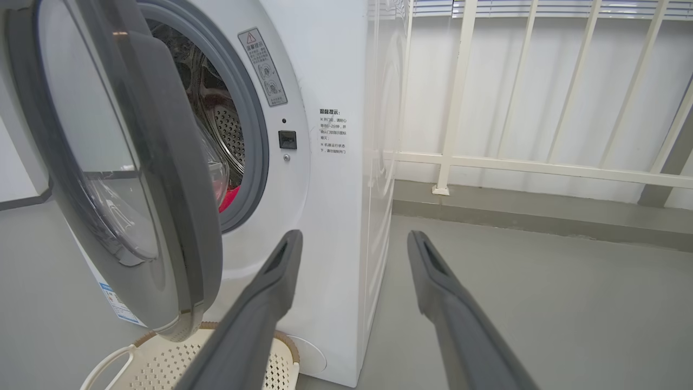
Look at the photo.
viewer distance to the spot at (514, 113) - 109cm.
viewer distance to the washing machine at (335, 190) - 31cm.
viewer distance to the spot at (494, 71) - 110cm.
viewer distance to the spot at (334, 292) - 39cm.
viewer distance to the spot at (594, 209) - 108cm.
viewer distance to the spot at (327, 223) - 34cm.
